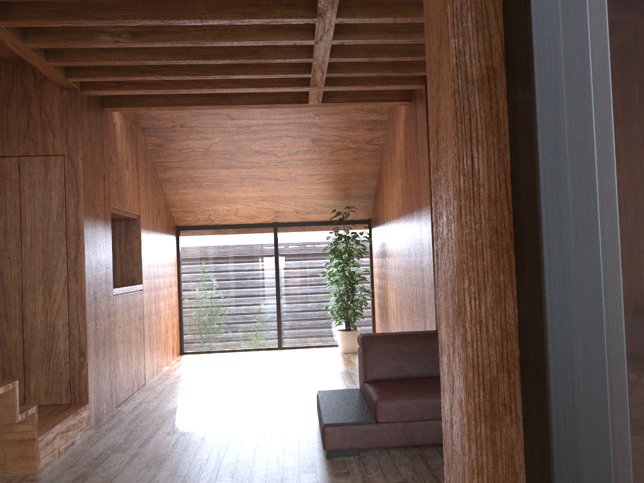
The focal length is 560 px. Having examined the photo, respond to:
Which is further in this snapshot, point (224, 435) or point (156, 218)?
point (156, 218)

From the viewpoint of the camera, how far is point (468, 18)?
56 centimetres

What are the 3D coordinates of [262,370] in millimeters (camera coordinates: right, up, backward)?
(-680, -1250, -5531)

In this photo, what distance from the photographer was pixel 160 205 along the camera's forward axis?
5969 millimetres

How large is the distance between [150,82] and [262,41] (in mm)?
1155

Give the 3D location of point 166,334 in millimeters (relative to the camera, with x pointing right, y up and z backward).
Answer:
(-1783, -976, -6034)

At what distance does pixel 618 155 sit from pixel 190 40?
3006mm

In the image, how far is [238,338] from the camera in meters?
6.80

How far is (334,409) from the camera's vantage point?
10.8 ft

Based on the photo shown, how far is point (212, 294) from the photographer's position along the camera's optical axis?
680 centimetres

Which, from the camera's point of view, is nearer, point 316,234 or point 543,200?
point 543,200

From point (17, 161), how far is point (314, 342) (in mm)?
4048

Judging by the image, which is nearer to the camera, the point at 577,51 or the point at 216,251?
the point at 577,51

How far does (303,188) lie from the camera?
6323 mm

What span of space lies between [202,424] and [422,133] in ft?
8.40

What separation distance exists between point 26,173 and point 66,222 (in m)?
0.42

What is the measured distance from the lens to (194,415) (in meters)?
3.98

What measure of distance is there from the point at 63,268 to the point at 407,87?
2.70 meters

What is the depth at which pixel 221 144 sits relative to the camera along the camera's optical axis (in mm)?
5634

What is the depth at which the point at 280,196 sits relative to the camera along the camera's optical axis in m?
6.42

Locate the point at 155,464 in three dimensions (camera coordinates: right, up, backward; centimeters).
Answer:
(-95, -119, -302)

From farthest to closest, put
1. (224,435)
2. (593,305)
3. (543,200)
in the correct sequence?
(224,435) > (543,200) > (593,305)

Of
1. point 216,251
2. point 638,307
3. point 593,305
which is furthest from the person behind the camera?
point 216,251
